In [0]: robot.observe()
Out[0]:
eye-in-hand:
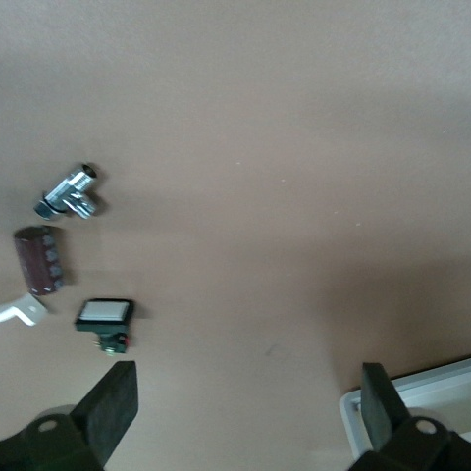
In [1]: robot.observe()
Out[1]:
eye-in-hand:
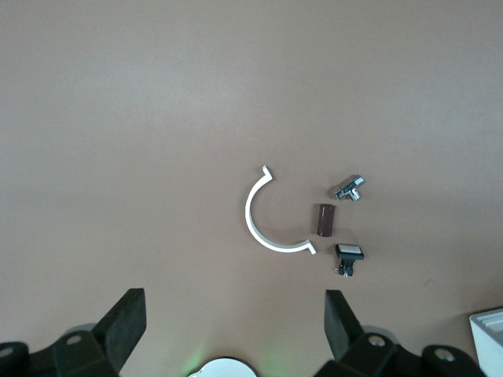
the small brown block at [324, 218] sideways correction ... 14.6 centimetres right
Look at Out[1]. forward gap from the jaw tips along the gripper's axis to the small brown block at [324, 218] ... 42.2 centimetres
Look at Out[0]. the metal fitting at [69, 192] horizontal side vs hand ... left
